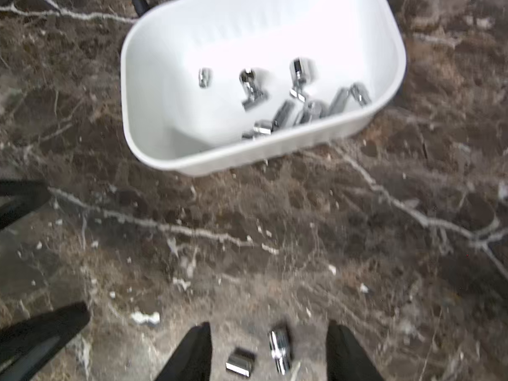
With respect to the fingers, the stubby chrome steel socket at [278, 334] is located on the right.
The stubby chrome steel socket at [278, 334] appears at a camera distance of 23.5 centimetres.
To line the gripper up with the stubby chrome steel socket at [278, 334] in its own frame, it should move 1.0 centimetres to the right and 12.8 centimetres down.
